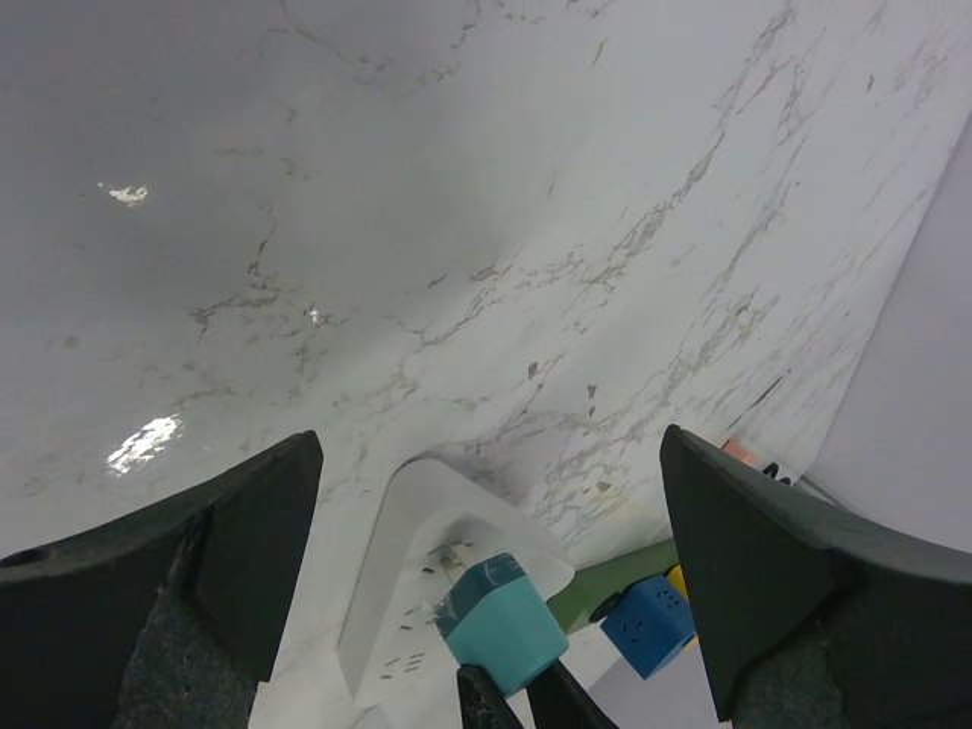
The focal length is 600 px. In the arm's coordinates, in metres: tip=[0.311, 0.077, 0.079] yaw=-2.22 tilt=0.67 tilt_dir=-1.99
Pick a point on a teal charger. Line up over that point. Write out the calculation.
Teal charger: pixel (497, 626)
Where the gripper would land: (351, 306)
Error right in the picture ≈ 0.003 m
Error up in the picture ≈ -0.110 m
Picture right, in the arm's axes = (cos(yaw), sin(yaw)) = (cos(-2.22), sin(-2.22)) = (-0.605, -0.797)
Picture up, in the arm's axes = (-sin(yaw), cos(yaw)) = (0.797, -0.605)
Move = error right · picture right + error up · picture up = 0.003 · (-0.605, -0.797) + (-0.110) · (0.797, -0.605) = (-0.089, 0.064) m
New position = tip + move = (0.311, 0.077) + (-0.089, 0.064) = (0.222, 0.141) m
Distance to move = √((-0.089)² + 0.064²) = 0.110 m
Already lined up (within 0.02 m)? 0.110 ≥ 0.02, so no
